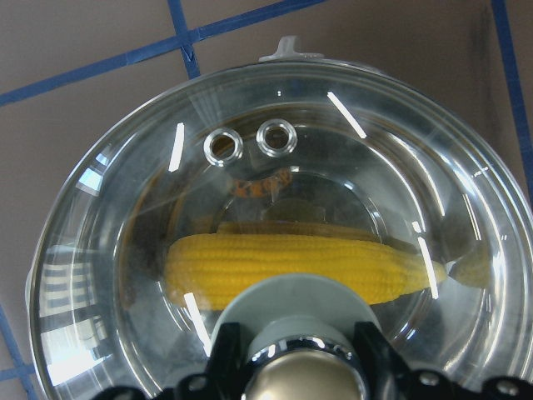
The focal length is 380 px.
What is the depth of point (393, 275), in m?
0.228
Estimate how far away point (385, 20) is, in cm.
29.9
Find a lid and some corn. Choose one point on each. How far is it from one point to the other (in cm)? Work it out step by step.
Lid: pixel (431, 247), depth ≈ 22.1 cm
Corn: pixel (215, 266), depth ≈ 22.8 cm
Difference in the image plane ≈ 12.6 cm
Depth difference = 22.8 − 22.1 = 0.7 cm
Straight-line distance = √(difference in the image plane² + depth difference²) = √(12.6² + 0.7²) = 12.6 cm
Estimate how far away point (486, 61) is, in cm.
29.9
